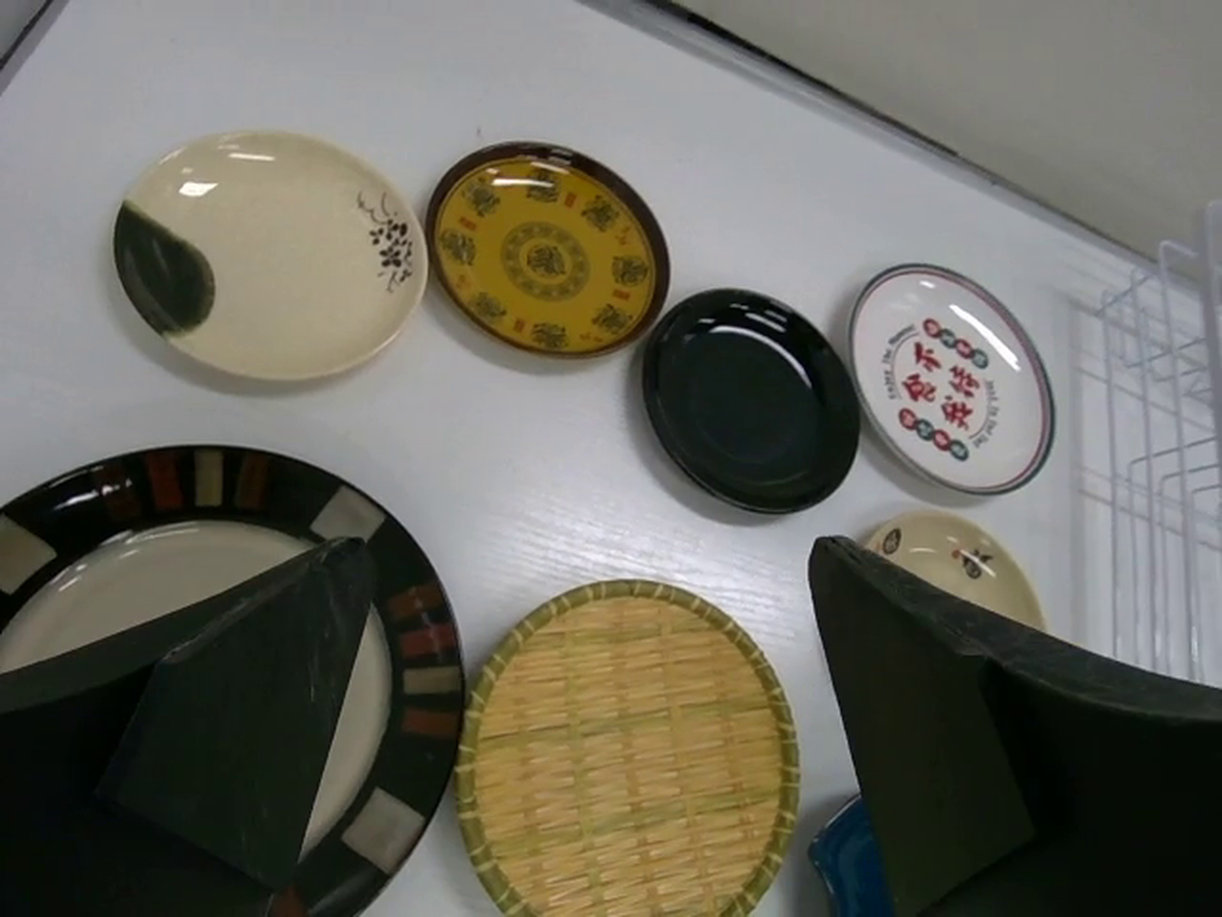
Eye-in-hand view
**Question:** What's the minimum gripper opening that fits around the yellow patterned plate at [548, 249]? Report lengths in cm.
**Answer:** 14.8 centimeters.

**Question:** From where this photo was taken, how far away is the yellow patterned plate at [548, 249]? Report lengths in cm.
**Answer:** 45.5 centimeters.

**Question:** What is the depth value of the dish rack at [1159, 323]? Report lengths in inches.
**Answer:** 25.8 inches.

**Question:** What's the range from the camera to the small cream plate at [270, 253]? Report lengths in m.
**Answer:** 0.394 meters.

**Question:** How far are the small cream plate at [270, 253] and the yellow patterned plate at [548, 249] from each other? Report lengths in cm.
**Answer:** 15.6 centimeters.

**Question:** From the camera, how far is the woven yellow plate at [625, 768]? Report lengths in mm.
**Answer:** 363 millimeters.

